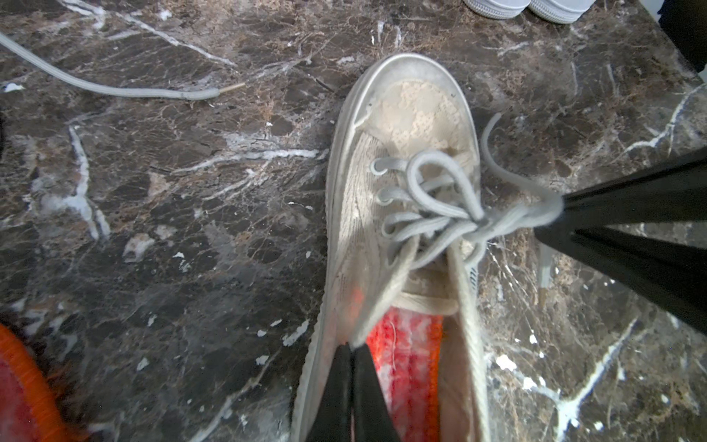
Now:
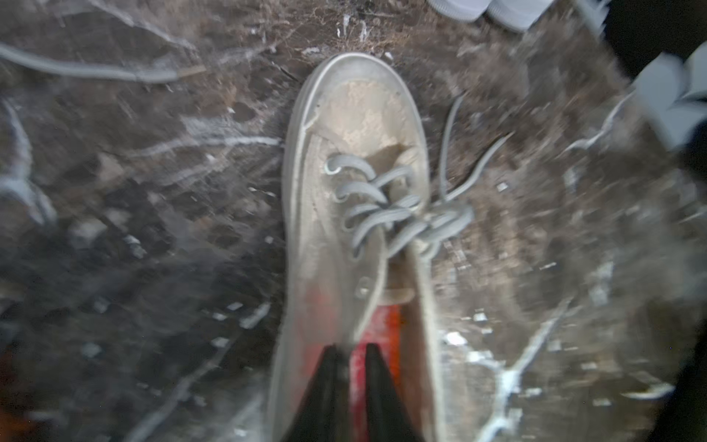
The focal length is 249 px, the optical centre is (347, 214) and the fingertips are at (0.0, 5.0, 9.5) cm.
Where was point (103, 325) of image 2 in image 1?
[151, 339]
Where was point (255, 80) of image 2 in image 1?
[291, 93]
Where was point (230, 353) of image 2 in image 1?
[271, 371]
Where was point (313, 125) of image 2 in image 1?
[364, 124]
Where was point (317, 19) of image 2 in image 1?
[351, 28]
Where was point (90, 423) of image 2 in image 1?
[138, 436]
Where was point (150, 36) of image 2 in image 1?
[193, 54]
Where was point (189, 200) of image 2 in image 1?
[230, 215]
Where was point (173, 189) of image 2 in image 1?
[215, 204]
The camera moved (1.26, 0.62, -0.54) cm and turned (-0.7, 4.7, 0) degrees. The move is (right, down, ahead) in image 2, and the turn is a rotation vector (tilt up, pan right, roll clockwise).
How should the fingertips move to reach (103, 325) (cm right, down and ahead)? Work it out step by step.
Same point in image 1: (151, 339)
Lens distortion: small, but non-square pixels can throw off triangulation
Estimated depth ≈ 13.0 cm
Right of the camera ≈ -12.8 cm
Down from the camera ≈ 5.5 cm
Offset = (right, down, depth) − fingertips = (-12.8, 5.5, 13.0) − (0.0, 5.0, 9.5) = (-12.8, 0.5, 3.5) cm
If I closed now, would that point be between the fingertips? no
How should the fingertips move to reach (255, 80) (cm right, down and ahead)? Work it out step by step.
Same point in image 1: (291, 93)
Lens distortion: small
Without the rotation = (291, 93) rotated by (0.7, -4.7, 0) degrees = (269, 86)
Parallax in x = 269 − 255 = 14 px
Pixels from centre = 269 − 347 = -78 px
Depth = (focal length × move right − pixels from centre × move ahead) / parallax = (249 × 1.26 − (-78) × (-0.54)) / 14 = (313.74 − 42.12) / 14 = 271.62 / 14 = 19.4 cm
Right of the camera ≈ -7.2 cm
Down from the camera ≈ -9.8 cm
Offset = (right, down, depth) − fingertips = (-7.2, -9.8, 19.4) − (0.0, 5.0, 9.5) = (-7.2, -14.8, 9.9) cm
If I closed now, would that point be between the fingertips? no
